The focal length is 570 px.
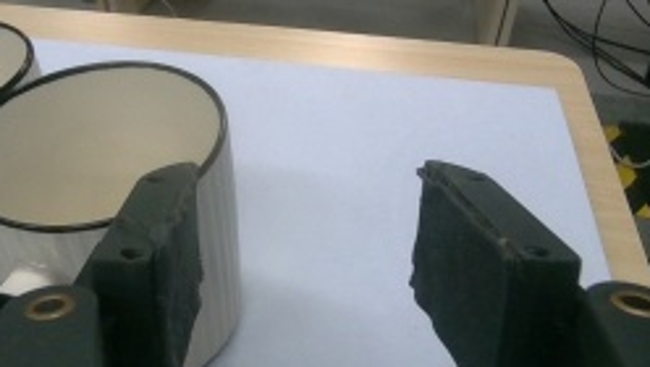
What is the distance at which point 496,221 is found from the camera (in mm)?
82

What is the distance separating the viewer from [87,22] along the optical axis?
48.4 cm

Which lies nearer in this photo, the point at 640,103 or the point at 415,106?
the point at 415,106

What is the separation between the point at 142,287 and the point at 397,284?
19.7cm

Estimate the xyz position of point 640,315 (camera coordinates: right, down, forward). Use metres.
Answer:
(0.035, 0.015, 0.069)

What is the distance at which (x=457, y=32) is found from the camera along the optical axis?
1.918 meters

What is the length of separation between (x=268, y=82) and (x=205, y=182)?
0.223 meters

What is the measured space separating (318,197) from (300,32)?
8.89 inches

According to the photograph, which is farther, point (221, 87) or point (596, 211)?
point (221, 87)

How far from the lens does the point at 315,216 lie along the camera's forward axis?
11.33 inches

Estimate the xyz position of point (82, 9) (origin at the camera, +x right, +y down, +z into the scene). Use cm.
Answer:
(-87.3, -62.9, 195.0)

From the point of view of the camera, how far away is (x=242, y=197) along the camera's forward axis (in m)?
0.295

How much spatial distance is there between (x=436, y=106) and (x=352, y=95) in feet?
0.173

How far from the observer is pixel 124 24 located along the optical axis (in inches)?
19.00

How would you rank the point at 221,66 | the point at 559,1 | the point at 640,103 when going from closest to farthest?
1. the point at 221,66
2. the point at 640,103
3. the point at 559,1

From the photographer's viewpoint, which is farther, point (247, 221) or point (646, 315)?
point (247, 221)

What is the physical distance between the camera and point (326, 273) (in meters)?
0.260

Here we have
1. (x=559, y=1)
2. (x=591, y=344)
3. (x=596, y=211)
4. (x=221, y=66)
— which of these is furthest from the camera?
(x=559, y=1)

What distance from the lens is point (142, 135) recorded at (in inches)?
8.57

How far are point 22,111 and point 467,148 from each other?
0.777 feet

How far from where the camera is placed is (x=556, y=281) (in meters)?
0.074

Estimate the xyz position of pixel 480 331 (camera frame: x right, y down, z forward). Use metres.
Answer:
(0.021, 0.020, 0.081)

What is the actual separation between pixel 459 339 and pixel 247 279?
177mm
